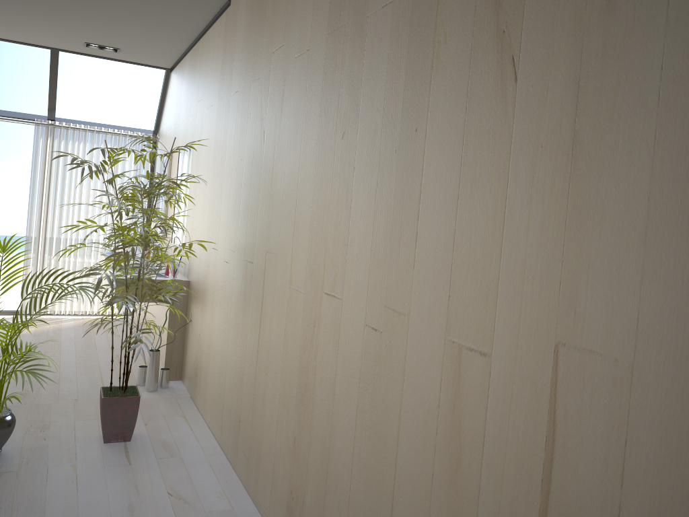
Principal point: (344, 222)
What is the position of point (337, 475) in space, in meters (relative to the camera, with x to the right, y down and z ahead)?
(-0.02, 0.86, 2.02)

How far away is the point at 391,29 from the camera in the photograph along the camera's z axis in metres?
1.91

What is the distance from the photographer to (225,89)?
157 inches

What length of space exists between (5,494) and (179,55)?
4.12 m

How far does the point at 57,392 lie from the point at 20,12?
117 inches

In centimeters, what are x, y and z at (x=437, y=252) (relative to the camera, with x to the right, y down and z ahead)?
(25, 8, 158)

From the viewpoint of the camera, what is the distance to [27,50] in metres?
15.3

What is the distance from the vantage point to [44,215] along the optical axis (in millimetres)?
6388

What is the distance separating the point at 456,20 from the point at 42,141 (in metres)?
5.92

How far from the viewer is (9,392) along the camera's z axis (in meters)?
3.99

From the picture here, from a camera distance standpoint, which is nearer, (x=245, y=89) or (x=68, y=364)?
(x=245, y=89)

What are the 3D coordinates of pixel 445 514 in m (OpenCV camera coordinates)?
(0.25, 0.72, 1.47)

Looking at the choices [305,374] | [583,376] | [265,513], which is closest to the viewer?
[583,376]

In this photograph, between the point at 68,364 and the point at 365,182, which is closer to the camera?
the point at 365,182

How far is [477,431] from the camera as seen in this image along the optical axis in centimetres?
138

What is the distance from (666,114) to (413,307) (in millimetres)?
862

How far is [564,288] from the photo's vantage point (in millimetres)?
1176

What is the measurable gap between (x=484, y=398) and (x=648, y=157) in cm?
65

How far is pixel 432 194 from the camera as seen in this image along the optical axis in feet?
5.33

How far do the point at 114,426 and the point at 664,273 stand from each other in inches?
123

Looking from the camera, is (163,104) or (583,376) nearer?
(583,376)

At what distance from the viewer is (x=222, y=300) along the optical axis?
362cm

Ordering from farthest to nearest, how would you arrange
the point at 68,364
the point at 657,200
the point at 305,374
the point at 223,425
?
the point at 68,364 > the point at 223,425 > the point at 305,374 > the point at 657,200
